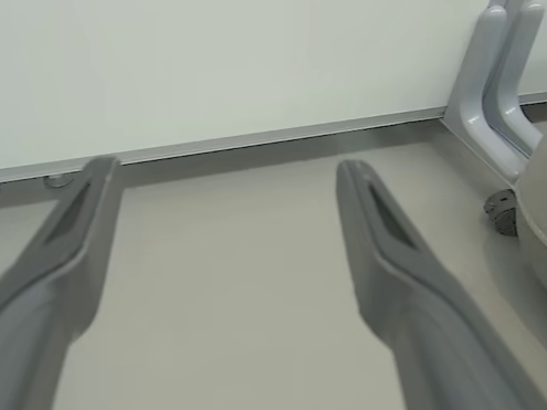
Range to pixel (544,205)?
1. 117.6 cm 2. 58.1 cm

2

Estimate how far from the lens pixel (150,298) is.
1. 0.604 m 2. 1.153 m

1

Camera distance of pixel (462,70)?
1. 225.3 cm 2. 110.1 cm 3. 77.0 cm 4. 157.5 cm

3

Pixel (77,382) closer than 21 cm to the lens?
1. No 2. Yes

1

